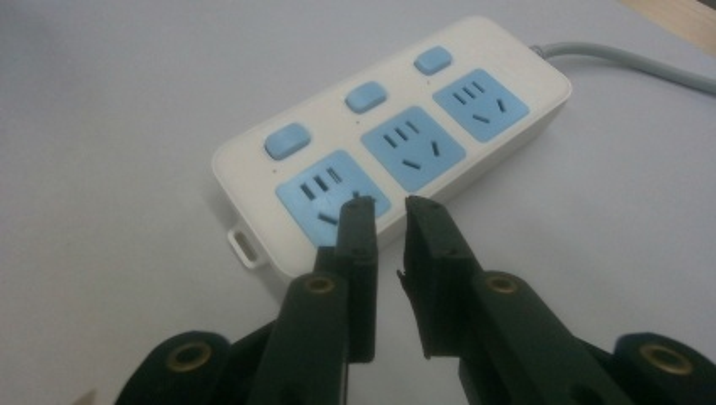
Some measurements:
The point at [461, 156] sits 6.2 in from the camera.
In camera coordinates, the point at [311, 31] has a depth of 9.1 in.
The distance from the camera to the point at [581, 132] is 8.1 in.
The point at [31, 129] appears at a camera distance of 7.4 in.
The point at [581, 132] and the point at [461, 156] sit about 3.8 in from each other.
